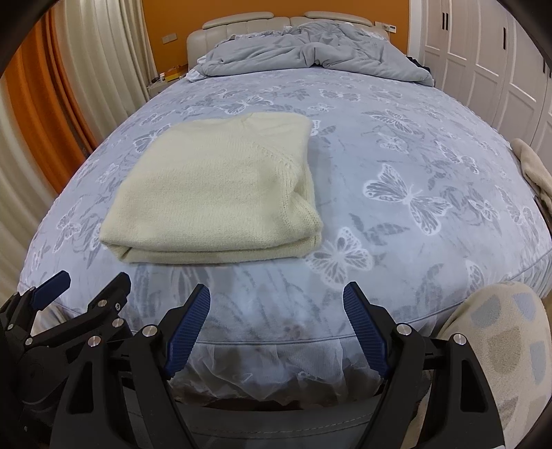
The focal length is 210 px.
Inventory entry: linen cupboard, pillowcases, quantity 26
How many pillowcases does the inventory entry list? The entry lists 26 pillowcases.
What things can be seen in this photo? A bed with a patterned cover, a folded cream cloth, a bunched grey cloth, curtains, white wardrobe doors, a spotted cloth and black gripper parts are in view.
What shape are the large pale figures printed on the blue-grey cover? Butterflies
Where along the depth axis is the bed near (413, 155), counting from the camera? 316 mm.
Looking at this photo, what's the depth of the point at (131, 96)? 1245 mm.
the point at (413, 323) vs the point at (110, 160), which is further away The point at (110, 160).
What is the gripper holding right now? Nothing
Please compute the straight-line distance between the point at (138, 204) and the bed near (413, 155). 429 mm.
